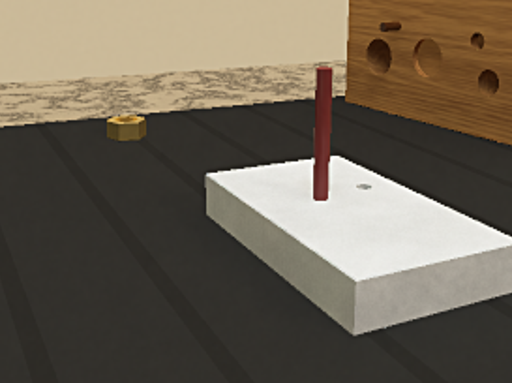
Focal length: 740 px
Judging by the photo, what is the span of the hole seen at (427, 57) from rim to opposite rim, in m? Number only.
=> 0.024
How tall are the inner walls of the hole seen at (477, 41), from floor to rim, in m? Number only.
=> 0.006
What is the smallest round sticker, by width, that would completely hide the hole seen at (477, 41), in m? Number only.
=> 0.010
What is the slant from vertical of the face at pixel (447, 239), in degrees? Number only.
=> 90
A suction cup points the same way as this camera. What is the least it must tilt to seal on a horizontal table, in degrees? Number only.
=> 71
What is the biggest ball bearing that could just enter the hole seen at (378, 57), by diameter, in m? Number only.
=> 0.024
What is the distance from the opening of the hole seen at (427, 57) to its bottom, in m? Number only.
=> 0.004
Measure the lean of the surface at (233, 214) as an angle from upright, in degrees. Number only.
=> 0
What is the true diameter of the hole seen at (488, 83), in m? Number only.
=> 0.015
